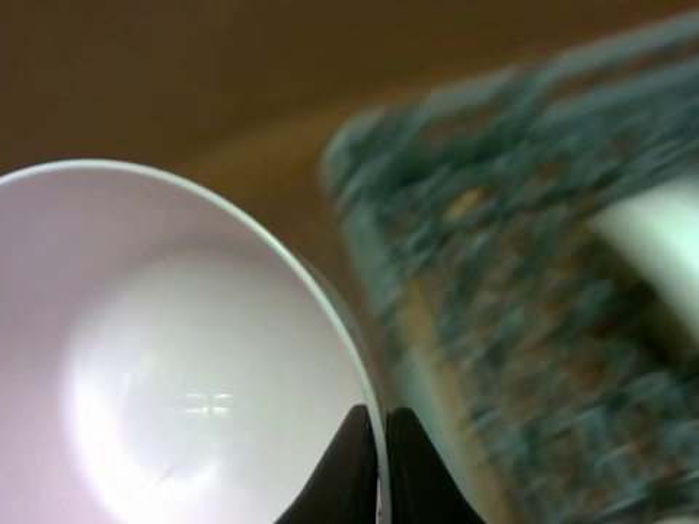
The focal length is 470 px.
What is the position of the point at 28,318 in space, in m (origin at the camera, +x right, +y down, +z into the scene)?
(-0.084, 0.015, 0.129)

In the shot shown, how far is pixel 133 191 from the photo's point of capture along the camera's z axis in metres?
0.13

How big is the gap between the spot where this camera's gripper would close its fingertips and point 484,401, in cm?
23.1

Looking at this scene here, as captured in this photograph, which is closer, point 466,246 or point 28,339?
point 28,339

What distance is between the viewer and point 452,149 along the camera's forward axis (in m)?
0.36

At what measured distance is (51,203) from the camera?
0.12 m

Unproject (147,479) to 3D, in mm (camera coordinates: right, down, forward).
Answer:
(-53, 58, 129)

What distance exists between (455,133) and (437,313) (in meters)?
0.14

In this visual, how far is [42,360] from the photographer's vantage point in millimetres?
132

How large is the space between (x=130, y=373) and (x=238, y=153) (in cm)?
30.7

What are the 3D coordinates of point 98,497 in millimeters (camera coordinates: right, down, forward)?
(-66, 62, 128)

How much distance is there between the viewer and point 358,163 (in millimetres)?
334

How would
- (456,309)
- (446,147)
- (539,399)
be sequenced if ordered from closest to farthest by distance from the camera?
(539,399) < (456,309) < (446,147)

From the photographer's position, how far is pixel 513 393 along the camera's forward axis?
0.30 metres

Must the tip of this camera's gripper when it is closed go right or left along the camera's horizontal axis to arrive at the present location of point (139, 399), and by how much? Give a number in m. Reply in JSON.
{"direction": "left", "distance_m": 0.064}

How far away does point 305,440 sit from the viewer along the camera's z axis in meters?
0.13

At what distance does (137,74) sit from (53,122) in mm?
89

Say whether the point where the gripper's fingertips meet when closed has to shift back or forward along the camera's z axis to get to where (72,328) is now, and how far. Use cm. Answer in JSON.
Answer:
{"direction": "forward", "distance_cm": 4.0}

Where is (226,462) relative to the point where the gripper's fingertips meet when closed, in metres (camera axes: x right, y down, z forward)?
(-0.039, 0.019, 0.033)

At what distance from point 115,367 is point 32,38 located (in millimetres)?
342

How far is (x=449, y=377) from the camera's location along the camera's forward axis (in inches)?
12.35

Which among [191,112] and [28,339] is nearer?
[28,339]

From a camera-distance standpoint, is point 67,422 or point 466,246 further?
point 466,246

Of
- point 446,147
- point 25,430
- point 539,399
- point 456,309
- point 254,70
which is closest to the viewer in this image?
point 25,430

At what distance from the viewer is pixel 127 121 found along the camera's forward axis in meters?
0.43

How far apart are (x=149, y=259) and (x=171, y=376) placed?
1.31 inches

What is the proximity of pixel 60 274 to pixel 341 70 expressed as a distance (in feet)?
1.08
